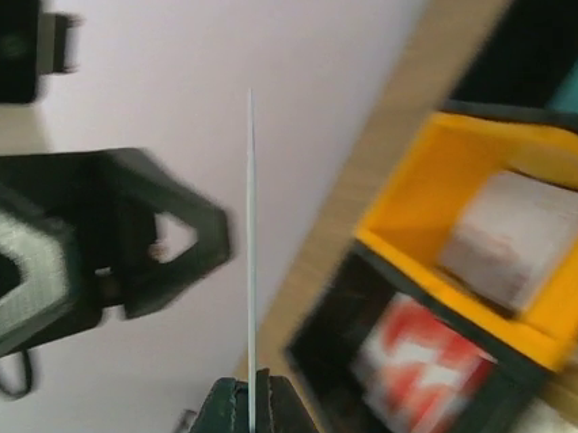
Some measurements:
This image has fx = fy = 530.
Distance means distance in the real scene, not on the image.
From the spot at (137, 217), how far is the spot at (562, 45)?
A string stretched from the spot at (137, 217) to the spot at (562, 45) would measure 15.3 inches.

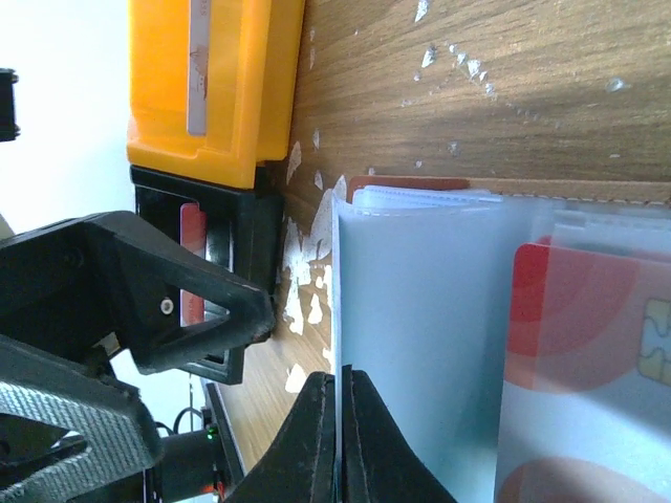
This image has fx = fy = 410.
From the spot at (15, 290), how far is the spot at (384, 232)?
A string stretched from the spot at (15, 290) to the spot at (384, 232) would measure 4.7 inches.

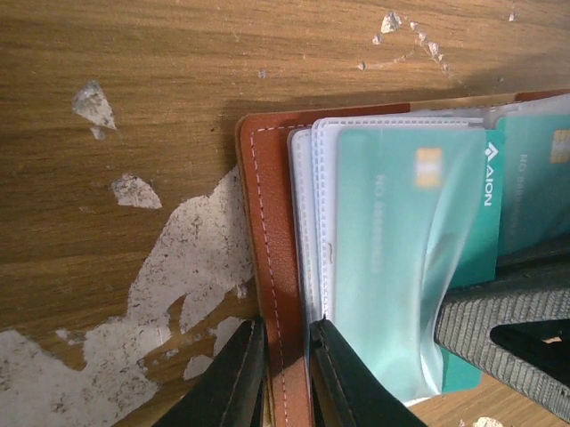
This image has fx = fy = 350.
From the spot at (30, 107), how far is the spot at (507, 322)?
A string stretched from the spot at (30, 107) to the spot at (507, 322) would measure 5.0 inches.

